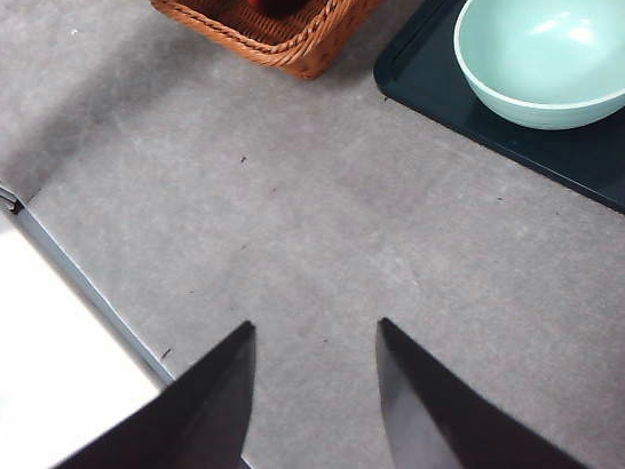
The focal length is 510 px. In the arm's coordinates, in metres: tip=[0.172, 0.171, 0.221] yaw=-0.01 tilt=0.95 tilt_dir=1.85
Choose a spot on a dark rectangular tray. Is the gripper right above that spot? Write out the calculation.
Dark rectangular tray: pixel (614, 160)
Spot straight below the gripper: (443, 436)
Gap right in the image ≈ 0.119 m
Gap up in the image ≈ 0.151 m
Image right, in the arm's axes = (cos(yaw), sin(yaw)) = (cos(-0.01), sin(-0.01)) = (1.000, -0.010)
Image up, in the arm's axes = (-sin(yaw), cos(yaw)) = (0.010, 1.000)
Move = gap right * image right + gap up * image up = 0.119 * (1.000, -0.010) + 0.151 * (0.010, 1.000) = (0.121, 0.150) m
Goal = tip + move = (0.172, 0.171) + (0.121, 0.150) = (0.293, 0.321) m
Distance to move = sqrt(0.121^2 + 0.150^2) = 0.193 m
Lined up (within 0.02 m)? 0.193 >= 0.02, so no
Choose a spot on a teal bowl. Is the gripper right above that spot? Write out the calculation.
Teal bowl: pixel (562, 37)
Spot straight below the gripper: (443, 436)
Gap right in the image ≈ 0.111 m
Gap up in the image ≈ 0.248 m
Image right, in the arm's axes = (cos(yaw), sin(yaw)) = (cos(-0.01), sin(-0.01)) = (1.000, -0.010)
Image up, in the arm's axes = (-sin(yaw), cos(yaw)) = (0.010, 1.000)
Move = gap right * image right + gap up * image up = 0.111 * (1.000, -0.010) + 0.248 * (0.010, 1.000) = (0.113, 0.247) m
Goal = tip + move = (0.172, 0.171) + (0.113, 0.247) = (0.285, 0.418) m
Distance to move = sqrt(0.113^2 + 0.247^2) = 0.272 m
Lined up (within 0.02 m)? 0.272 >= 0.02, so no
